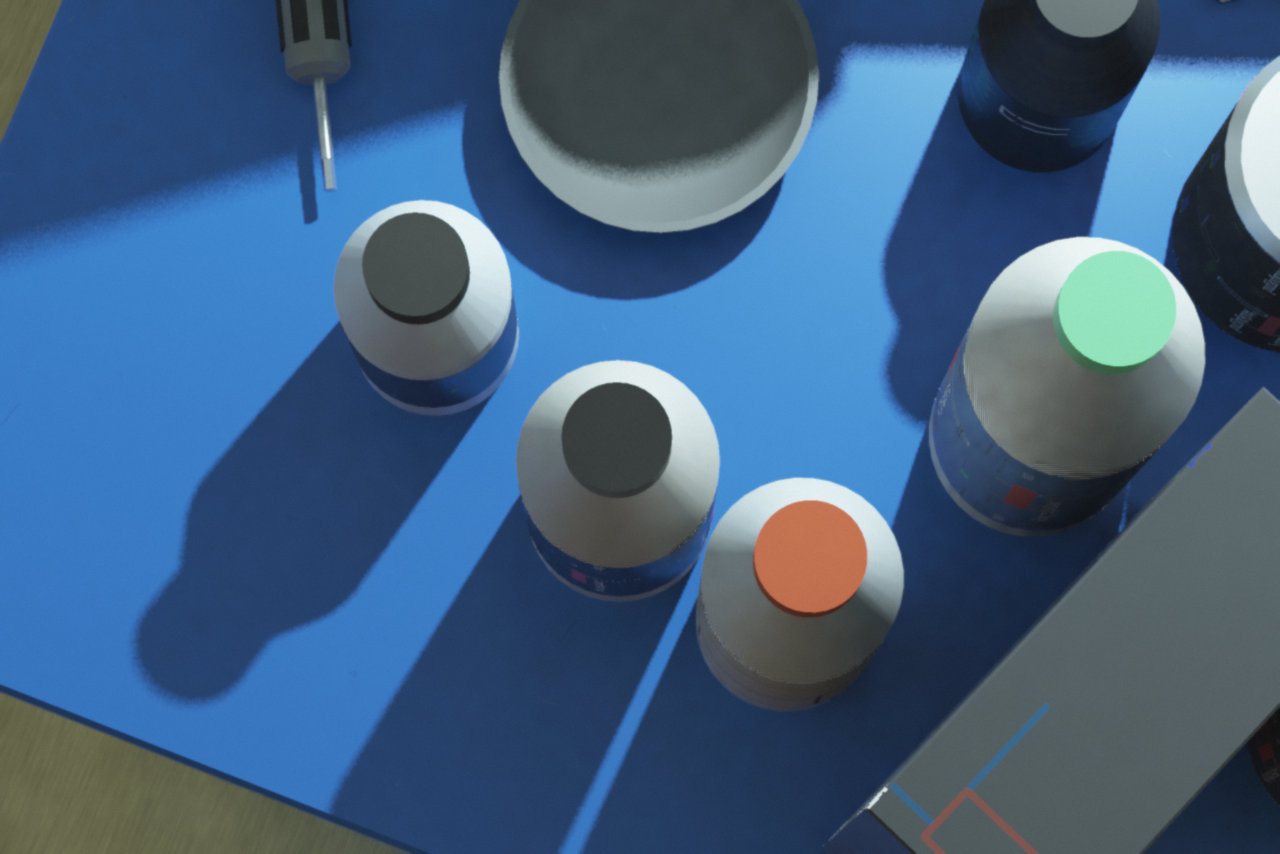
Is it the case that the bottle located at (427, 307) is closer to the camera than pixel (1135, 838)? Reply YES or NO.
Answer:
NO
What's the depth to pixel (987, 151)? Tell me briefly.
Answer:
Pixel (987, 151) is at a depth of 112.5 cm.
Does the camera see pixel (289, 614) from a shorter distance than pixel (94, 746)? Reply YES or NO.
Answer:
YES
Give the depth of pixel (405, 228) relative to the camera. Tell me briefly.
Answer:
The depth of pixel (405, 228) is 101.4 cm.
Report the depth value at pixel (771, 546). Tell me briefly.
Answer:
Looking through the camera, pixel (771, 546) is about 94.6 cm away.
